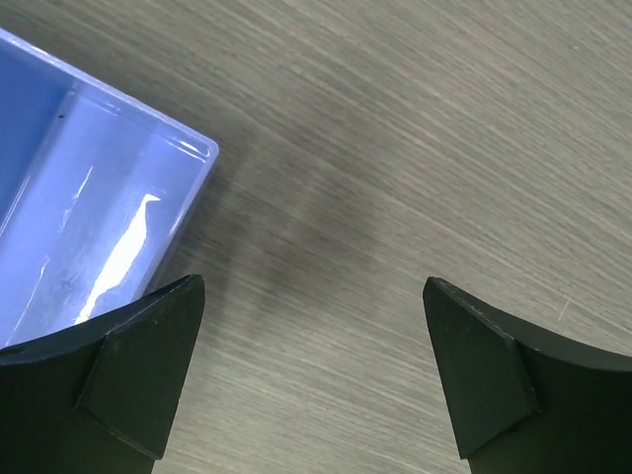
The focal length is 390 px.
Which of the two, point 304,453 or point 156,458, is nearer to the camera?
point 156,458

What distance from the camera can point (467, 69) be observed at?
0.199 meters

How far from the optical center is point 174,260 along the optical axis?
0.184m

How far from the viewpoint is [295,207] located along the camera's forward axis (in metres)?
0.192

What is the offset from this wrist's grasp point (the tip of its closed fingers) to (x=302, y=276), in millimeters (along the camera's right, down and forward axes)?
(-5, 2, 46)

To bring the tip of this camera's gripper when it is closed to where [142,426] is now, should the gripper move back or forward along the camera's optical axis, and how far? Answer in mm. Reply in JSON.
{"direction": "back", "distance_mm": 49}

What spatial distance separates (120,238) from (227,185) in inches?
2.16

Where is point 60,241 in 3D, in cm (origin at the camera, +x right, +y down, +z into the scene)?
(-11.6, 0.2, 17.4)

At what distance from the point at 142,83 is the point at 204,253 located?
8.2cm

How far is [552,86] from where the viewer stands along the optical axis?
8.21 inches

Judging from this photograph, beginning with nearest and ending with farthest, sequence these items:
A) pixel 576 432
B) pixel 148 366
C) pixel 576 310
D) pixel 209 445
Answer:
1. pixel 576 432
2. pixel 148 366
3. pixel 209 445
4. pixel 576 310

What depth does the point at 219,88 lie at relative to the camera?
0.180m

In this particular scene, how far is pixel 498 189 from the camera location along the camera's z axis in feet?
0.687

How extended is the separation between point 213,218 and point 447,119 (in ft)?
0.425

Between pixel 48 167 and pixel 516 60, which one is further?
pixel 516 60

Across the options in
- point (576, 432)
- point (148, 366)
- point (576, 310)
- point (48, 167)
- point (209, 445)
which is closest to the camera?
point (576, 432)

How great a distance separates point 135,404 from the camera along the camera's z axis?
9.7 cm

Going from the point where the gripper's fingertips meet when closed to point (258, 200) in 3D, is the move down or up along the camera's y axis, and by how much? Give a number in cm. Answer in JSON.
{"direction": "up", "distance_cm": 3.5}

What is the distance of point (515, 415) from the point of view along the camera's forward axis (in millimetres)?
79

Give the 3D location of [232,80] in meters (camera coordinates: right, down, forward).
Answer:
(-0.040, -0.073, 0.181)

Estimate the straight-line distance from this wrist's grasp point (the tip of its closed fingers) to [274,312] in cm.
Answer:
5.4

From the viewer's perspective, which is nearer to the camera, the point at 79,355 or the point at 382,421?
the point at 79,355

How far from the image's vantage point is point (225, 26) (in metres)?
0.178

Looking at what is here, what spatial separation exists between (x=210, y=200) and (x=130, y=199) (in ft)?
0.118

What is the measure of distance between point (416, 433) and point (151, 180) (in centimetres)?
19.4

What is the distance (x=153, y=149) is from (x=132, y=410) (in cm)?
12.0

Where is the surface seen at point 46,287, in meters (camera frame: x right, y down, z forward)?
(-0.123, 0.023, 0.175)
